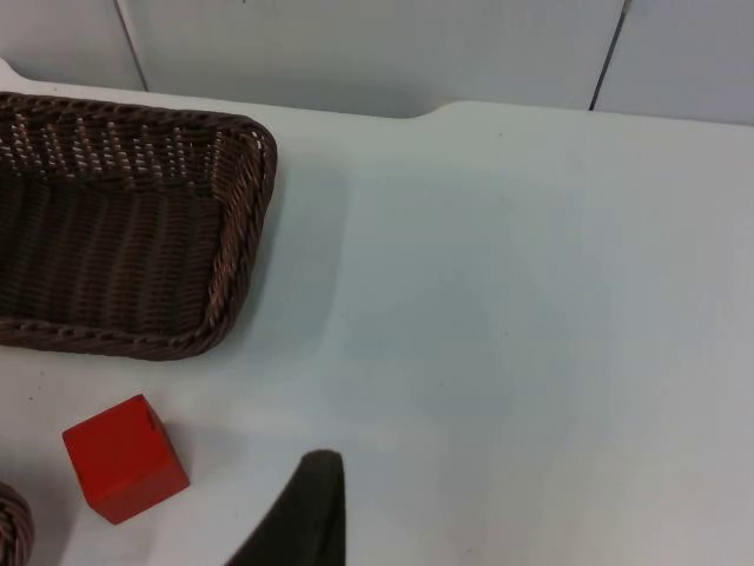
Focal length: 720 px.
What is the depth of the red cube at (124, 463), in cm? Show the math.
True size: about 6.4 cm
Endpoints: (100, 413), (147, 508)
Size in the image = sqrt((147 - 100)^2 + (508 - 413)^2) = 106 px
Distance = focal length * true size / size in the image = 720 * 6.4 / 106 = 43.5 cm
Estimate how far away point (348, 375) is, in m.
0.49
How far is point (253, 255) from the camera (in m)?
0.47
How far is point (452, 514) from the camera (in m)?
0.44
